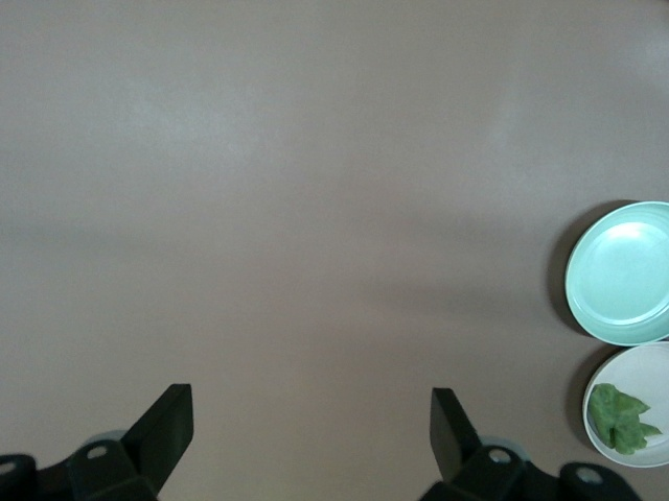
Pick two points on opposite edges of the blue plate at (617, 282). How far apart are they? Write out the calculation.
Real size ~ 18.5 cm
Opposite edges: (617, 210), (617, 343)
Size in the image = 343 - 210 = 133 px
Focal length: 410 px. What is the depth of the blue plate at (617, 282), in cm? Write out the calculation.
Depth = focal length * real size / size in the image = 410 * 18.5 / 133 = 57.0 cm
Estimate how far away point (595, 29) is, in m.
0.495
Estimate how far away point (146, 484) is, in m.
0.090
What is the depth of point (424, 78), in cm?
50.5
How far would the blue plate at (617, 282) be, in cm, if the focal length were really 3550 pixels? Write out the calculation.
Depth = focal length * real size / size in the image = 3550 * 18.5 / 133 = 493.8 cm
